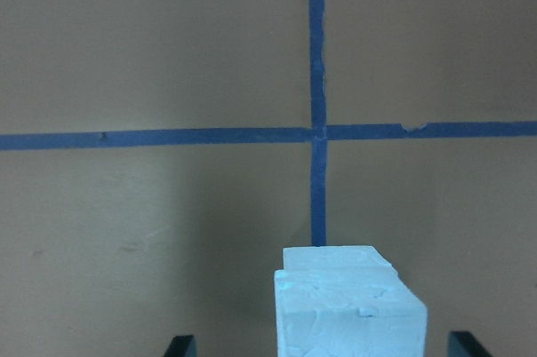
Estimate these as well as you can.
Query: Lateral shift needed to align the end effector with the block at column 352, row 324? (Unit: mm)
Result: right 15
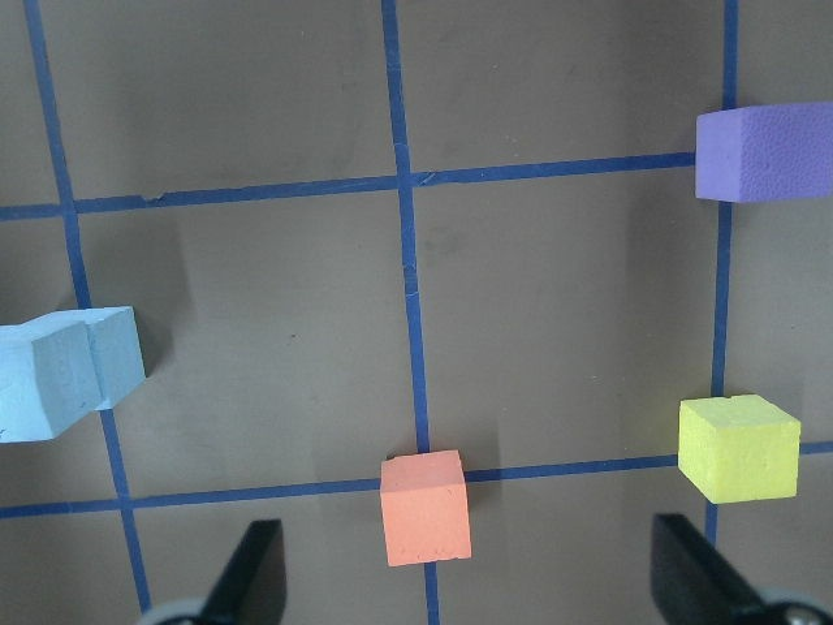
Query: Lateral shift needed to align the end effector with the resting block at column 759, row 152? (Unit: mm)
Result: right 201
